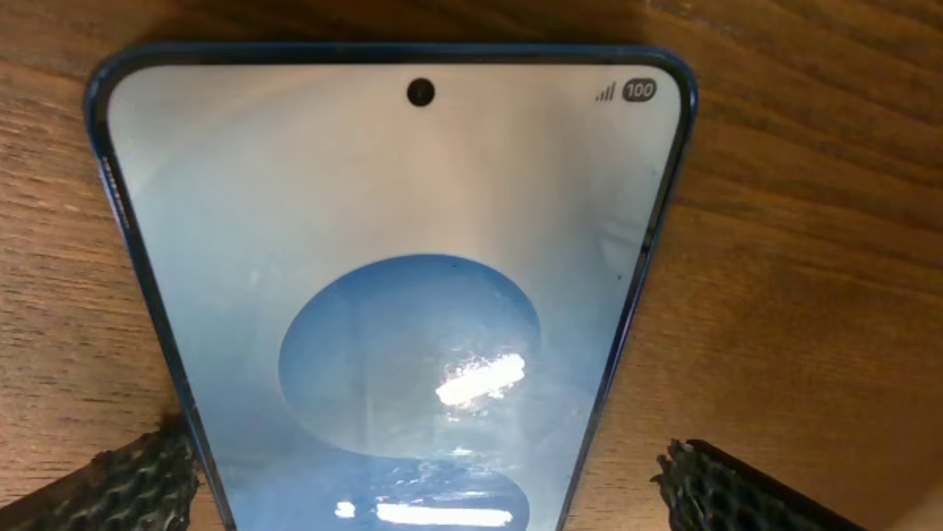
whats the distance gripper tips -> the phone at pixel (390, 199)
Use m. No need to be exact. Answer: 0.05
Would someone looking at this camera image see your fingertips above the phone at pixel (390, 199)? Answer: no
